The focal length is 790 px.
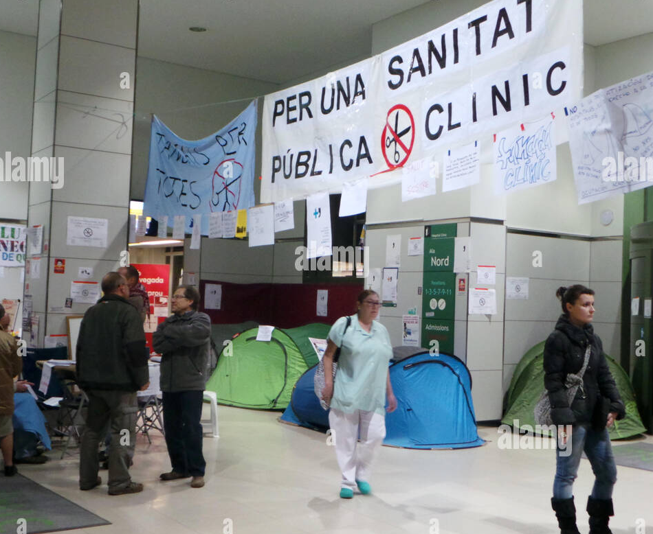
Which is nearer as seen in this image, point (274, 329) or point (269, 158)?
point (269, 158)

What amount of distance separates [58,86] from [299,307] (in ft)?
19.0

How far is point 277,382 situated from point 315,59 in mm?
5166

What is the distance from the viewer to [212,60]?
1242 centimetres

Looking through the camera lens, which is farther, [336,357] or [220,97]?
[220,97]

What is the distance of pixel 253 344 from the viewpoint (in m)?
10.5

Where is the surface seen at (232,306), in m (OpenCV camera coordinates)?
(-1.53, 0.65, 12.86)

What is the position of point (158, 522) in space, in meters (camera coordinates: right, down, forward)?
(-1.06, 1.62, 4.93)

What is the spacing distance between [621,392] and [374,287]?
3.19 meters

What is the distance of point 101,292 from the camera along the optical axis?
26.0 ft

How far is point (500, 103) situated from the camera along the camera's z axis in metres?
5.51

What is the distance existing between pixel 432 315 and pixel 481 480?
300 cm

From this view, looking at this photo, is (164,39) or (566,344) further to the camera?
(164,39)

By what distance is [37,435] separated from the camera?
261 inches

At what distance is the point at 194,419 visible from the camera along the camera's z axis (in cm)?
604

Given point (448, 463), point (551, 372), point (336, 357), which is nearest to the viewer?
point (551, 372)

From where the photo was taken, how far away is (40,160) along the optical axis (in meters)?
7.94

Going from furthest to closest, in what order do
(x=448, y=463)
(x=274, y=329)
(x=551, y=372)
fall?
(x=274, y=329), (x=448, y=463), (x=551, y=372)

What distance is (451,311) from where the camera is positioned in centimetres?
896

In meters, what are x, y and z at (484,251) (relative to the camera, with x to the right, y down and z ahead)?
(1.80, -0.18, 9.00)

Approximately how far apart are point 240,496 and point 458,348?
390 cm

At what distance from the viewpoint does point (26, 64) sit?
11553 millimetres

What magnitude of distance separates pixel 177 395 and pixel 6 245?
643 centimetres
